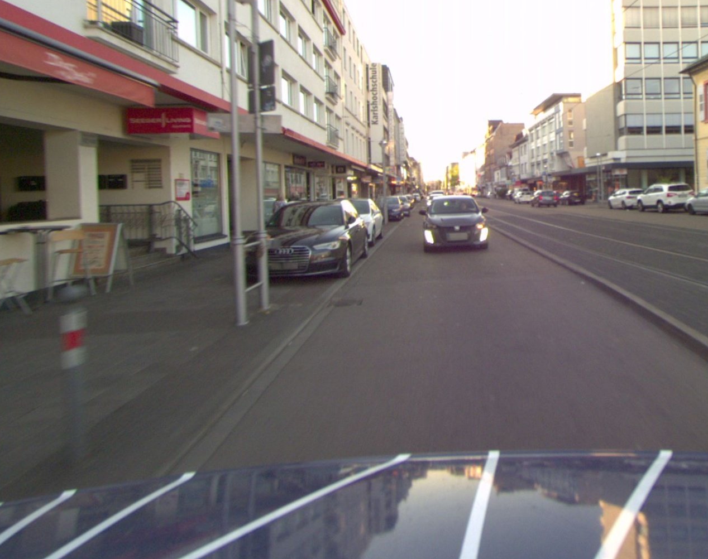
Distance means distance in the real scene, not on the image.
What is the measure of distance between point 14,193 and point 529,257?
11.5 m

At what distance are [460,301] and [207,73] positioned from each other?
418 inches

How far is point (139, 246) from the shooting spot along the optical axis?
1309cm

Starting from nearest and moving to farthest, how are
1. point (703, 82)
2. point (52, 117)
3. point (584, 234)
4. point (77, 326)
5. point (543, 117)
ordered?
point (77, 326) < point (52, 117) < point (584, 234) < point (703, 82) < point (543, 117)

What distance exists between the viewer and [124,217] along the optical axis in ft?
43.2

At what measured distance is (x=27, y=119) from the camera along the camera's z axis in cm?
886

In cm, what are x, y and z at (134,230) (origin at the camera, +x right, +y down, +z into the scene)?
(-461, -121, 1314)

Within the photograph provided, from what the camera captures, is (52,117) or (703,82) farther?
(703,82)

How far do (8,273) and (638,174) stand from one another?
50707 mm

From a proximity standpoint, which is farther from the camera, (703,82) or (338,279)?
(703,82)

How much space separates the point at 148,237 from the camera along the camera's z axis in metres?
13.0

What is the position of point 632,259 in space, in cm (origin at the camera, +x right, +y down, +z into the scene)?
(580, -32, 963)

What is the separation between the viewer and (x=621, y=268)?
8.93 meters

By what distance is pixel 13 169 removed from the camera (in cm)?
1334

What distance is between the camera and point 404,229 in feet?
78.2

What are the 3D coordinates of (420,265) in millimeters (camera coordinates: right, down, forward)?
(1604, -297, 11713)

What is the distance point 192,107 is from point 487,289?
644cm

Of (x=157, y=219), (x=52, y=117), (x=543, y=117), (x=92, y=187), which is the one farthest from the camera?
(x=543, y=117)

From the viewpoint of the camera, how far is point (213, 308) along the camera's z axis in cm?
861

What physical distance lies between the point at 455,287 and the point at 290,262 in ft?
9.17

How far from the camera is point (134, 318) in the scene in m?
8.31

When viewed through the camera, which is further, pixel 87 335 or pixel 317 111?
pixel 317 111

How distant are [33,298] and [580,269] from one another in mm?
8708
